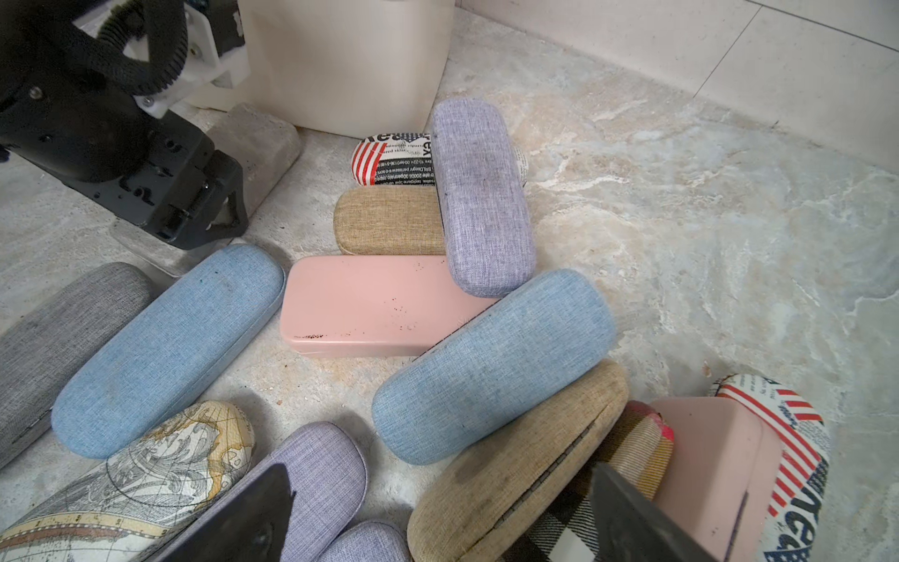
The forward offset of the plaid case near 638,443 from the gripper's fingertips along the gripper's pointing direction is 5.9 cm.
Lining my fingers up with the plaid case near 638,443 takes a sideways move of 10.9 cm right.
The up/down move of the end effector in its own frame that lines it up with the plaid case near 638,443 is 5.4 cm down.
